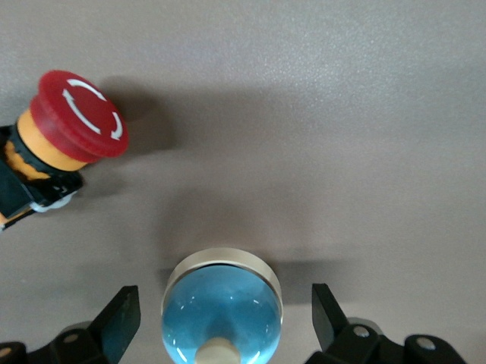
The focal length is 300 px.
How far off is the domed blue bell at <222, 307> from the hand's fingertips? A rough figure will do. roughly 4cm
